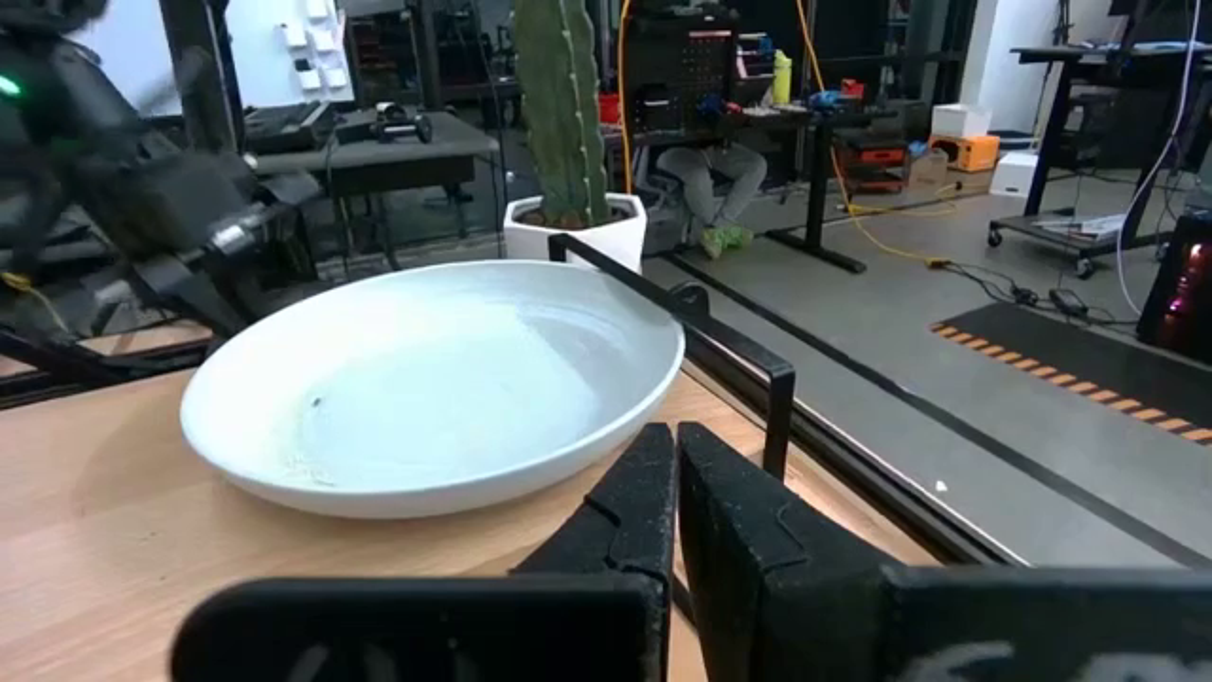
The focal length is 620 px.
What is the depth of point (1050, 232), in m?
3.017
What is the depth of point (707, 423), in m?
0.243
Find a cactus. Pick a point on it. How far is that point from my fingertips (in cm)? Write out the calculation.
Where the fingertips would meet: at (677, 445), depth ≈ 10.9 cm
Cactus: at (553, 29), depth ≈ 48.5 cm
Ahead = object depth − fingertip depth = 48.5 − 10.9 = 37.6 cm
Right of the fingertips ≈ -6.1 cm
Down from the fingertips ≈ -26.6 cm
Total distance = √(ahead² + right² + down²) = √(37.6² + (-6.1)² + (-26.6)²) = 46.5 cm
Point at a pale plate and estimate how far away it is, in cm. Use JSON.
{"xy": [447, 381], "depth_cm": 27.6}
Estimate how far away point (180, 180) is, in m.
0.361
